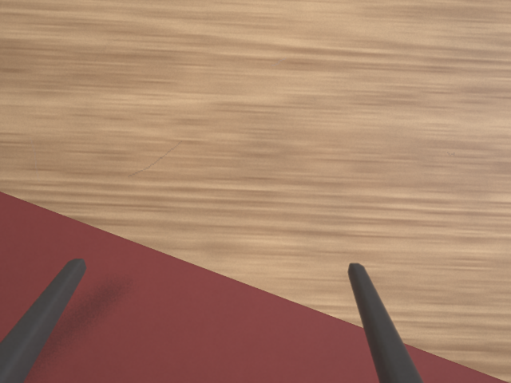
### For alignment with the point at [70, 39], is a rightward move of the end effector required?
No

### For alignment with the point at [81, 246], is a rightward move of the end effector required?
No

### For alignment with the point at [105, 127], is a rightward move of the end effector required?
No

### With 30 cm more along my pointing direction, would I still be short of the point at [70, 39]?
No

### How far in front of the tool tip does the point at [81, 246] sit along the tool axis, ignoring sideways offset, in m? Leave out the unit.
0.06

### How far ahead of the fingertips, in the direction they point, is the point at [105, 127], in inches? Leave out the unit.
4

